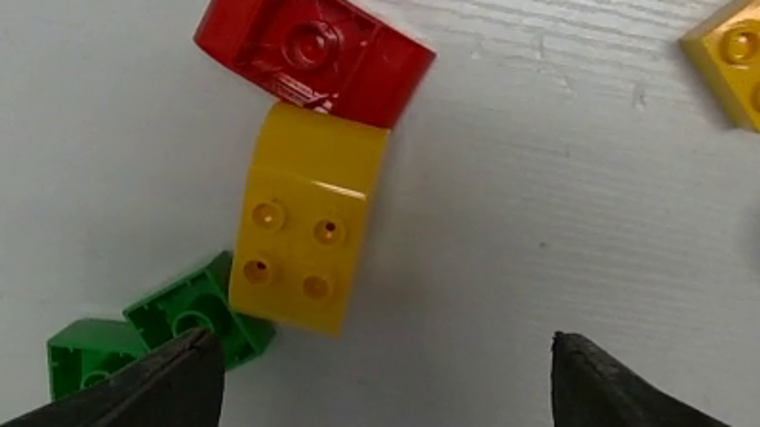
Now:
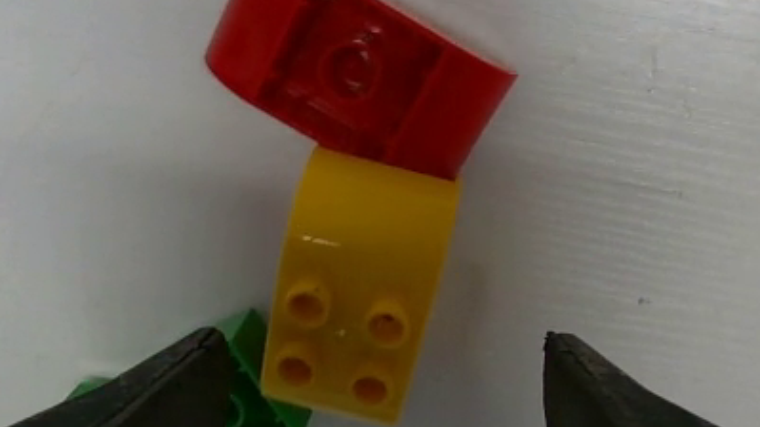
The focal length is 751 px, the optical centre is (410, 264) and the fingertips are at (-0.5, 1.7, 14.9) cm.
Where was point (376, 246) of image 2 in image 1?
[321, 170]
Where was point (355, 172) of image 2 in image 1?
[307, 119]
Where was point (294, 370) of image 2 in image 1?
[255, 270]
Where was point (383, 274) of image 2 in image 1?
[327, 194]
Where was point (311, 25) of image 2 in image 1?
[276, 11]
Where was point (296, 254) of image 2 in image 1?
[258, 180]
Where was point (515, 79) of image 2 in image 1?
[435, 57]
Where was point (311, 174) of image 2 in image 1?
[271, 121]
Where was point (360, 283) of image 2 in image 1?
[309, 201]
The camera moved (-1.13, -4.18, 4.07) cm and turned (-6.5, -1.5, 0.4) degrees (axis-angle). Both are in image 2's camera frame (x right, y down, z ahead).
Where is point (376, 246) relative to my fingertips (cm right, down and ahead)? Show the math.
Match in image 1: (321, 170)
Lens distortion: small
Without the rotation = (321, 170) rotated by (6.5, 1.5, -0.4) degrees = (338, 83)
Shift in y = 83 - 246 = -163 px
Pixels from centre = 83 - 264 = -181 px
Depth = (focal length * move down - pixels from centre * move ahead) / shift = (751 * (-4.18) - (-181) * 4.07) / (-163) = (-3139.18 - (-736.67)) / (-163) = -2402.51 / (-163) = 14.7 cm
Right of the camera = (x - centre x) * depth / focal length = (376 - 410) * 14.7 / 751 = -0.7 cm
Down from the camera = (y - centre y) * depth / focal length = (246 - 264) * 14.7 / 751 = -0.4 cm
Offset = (right, down, depth) - fingertips = (-0.7, -0.4, 14.7) - (-0.5, 1.7, 14.9) = (-0.2, -2.1, -0.2) cm
Between the fingers? maybe
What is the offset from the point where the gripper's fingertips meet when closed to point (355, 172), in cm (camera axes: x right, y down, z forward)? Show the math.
Match in image 1: (307, 119)
Lens distortion: small
Without the rotation = (307, 119) rotated by (6.5, 1.5, -0.4) degrees = (323, 30)
Shift in y = 30 - 172 = -142 px
Pixels from centre = 30 - 264 = -234 px
Depth = (focal length * move down - pixels from centre * move ahead) / shift = (751 * (-4.18) - (-234) * 4.07) / (-142) = (-3139.18 - (-952.38)) / (-142) = -2186.8 / (-142) = 15.4 cm
Right of the camera = (x - centre x) * depth / focal length = (355 - 410) * 15.4 / 751 = -1.1 cm
Down from the camera = (y - centre y) * depth / focal length = (172 - 264) * 15.4 / 751 = -1.9 cm
Offset = (right, down, depth) - fingertips = (-1.1, -1.9, 15.4) - (-0.5, 1.7, 14.9) = (-0.6, -3.6, 0.5) cm
Between the fingers? no
